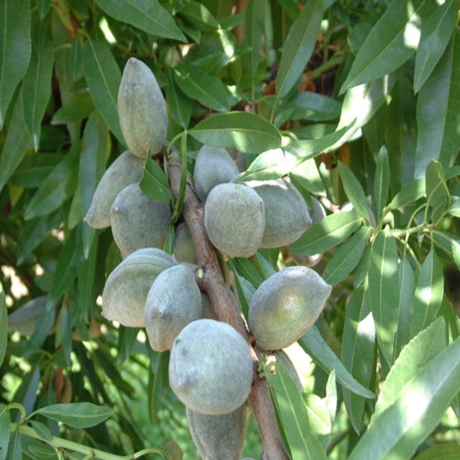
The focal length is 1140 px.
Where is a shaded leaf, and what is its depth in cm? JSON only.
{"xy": [385, 290], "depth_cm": 51.0}
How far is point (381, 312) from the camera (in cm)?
50.7
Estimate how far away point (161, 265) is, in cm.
44.0
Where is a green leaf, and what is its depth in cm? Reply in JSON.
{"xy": [358, 350], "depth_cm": 54.3}
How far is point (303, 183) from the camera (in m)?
0.544
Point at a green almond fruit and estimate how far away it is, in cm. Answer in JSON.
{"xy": [142, 110], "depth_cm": 48.4}
